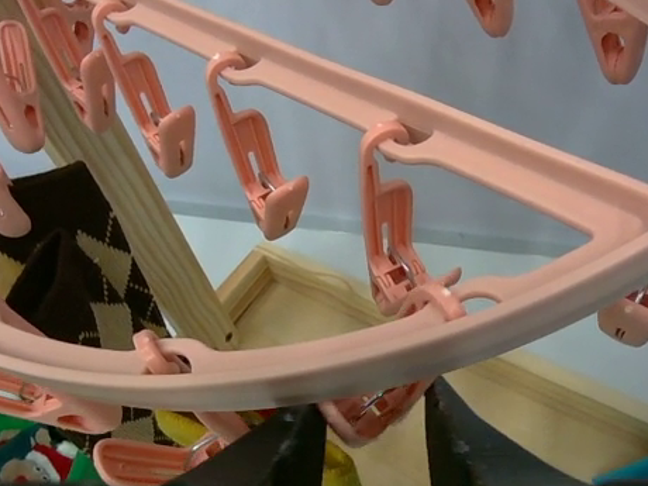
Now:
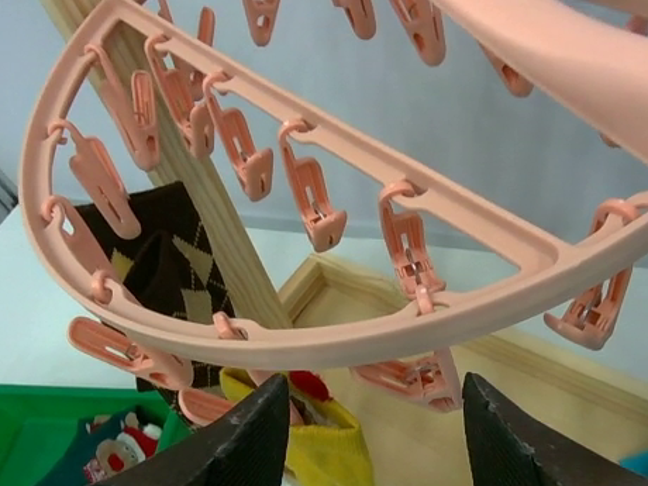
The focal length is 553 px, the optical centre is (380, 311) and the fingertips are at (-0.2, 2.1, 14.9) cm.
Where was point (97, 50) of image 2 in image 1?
out of view
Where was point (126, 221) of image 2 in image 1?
[7, 214]
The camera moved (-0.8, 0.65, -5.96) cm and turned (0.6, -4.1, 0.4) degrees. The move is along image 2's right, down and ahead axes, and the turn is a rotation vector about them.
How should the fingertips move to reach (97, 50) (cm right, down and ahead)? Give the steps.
Match in image 1: out of view, so can't triangulate
Depth ≈ 29.7 cm
Right of the camera ≈ -15.4 cm
Down from the camera ≈ -14.3 cm
Offset = (right, down, depth) - fingertips = (-15.4, -14.3, 29.7) - (-0.2, 2.1, 14.9) = (-15.2, -16.4, 14.8) cm
Is that point where the fingertips would close? no
